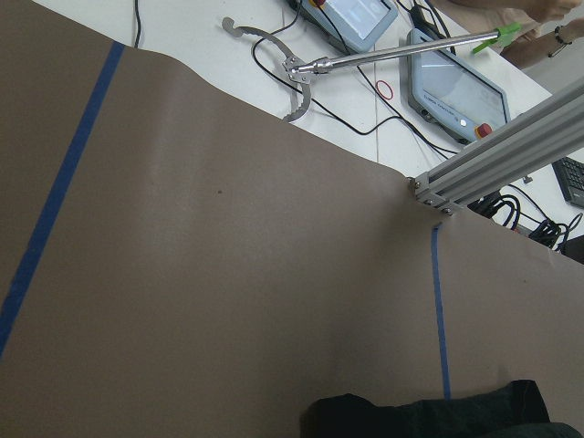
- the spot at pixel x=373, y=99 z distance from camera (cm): 76.4
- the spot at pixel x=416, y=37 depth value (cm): 88.2
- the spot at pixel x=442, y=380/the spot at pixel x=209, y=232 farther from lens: spot at pixel x=442, y=380
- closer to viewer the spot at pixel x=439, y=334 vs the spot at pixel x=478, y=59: spot at pixel x=439, y=334
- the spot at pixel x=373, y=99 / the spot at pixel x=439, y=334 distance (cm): 45.7
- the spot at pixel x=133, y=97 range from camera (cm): 37.6
